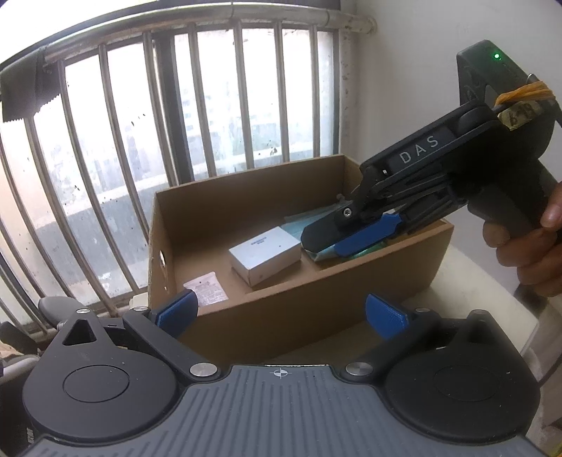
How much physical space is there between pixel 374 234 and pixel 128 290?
33.27 inches

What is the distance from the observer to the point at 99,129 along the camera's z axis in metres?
0.52

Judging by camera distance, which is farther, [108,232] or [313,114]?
[313,114]

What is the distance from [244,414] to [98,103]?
2.402 feet

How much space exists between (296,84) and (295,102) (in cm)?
6.2

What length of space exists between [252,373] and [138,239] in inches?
31.21

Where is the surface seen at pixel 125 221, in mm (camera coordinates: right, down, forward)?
(-468, -20, 671)

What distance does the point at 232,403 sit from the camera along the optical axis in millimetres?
50

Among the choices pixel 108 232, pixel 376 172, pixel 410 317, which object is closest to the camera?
pixel 410 317

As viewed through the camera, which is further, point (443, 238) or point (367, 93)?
point (367, 93)

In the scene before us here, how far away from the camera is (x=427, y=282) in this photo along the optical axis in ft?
1.20

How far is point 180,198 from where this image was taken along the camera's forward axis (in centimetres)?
44.9

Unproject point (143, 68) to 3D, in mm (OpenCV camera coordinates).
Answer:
(-368, -417, 511)

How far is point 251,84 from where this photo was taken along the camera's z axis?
2.310 feet

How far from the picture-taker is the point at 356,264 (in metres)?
0.26

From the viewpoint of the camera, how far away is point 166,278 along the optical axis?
0.35m

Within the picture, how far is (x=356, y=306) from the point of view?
30.6 centimetres

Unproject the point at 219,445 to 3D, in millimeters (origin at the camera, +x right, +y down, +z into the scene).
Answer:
(-13, 42, 37)

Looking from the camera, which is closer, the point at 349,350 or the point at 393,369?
the point at 393,369

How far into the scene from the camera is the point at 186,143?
0.69m

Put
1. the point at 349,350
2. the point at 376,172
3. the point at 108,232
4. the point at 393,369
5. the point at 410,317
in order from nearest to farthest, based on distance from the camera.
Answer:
1. the point at 393,369
2. the point at 410,317
3. the point at 376,172
4. the point at 349,350
5. the point at 108,232

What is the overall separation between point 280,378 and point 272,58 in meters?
0.85

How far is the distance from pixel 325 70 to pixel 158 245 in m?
0.81
